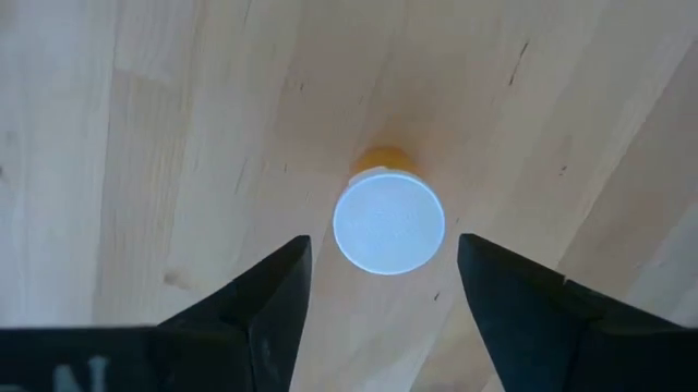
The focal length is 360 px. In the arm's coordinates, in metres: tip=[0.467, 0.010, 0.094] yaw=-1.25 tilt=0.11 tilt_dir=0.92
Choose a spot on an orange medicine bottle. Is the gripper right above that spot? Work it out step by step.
Orange medicine bottle: at (388, 222)
Spot straight below the gripper: (377, 218)
Error right in the picture ≈ 0.005 m
Error up in the picture ≈ -0.002 m
Picture right, in the arm's axes = (cos(yaw), sin(yaw)) = (cos(-1.25), sin(-1.25)) = (0.315, -0.949)
Picture up, in the arm's axes = (-sin(yaw), cos(yaw)) = (0.949, 0.315)
Move = error right * picture right + error up * picture up = 0.005 * (0.315, -0.949) + (-0.002) * (0.949, 0.315) = (0.000, -0.005) m
Target = tip + move = (0.467, 0.010) + (0.000, -0.005) = (0.467, 0.005) m
Distance to move = sqrt(0.000^2 + (-0.005)^2) = 0.005 m
Lined up (within 0.02 m)? 0.005 < 0.02, so yes
